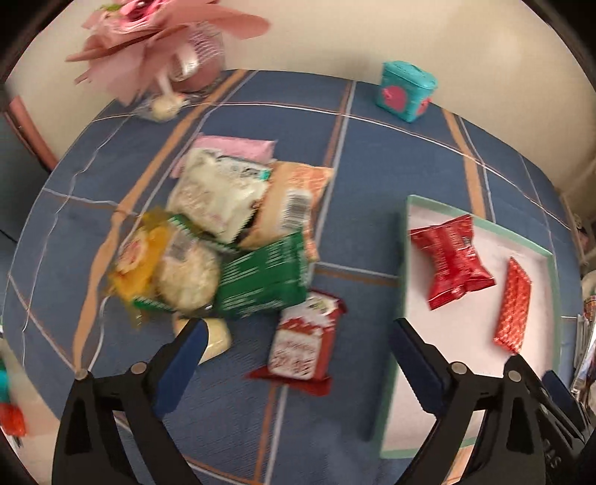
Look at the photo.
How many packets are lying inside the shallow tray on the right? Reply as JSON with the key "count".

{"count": 2}

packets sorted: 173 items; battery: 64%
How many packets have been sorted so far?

173 items

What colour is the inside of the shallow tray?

The inside of the tray is white.

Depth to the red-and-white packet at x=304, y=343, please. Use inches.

6.0 inches.

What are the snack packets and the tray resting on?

A round table with a blue striped cover

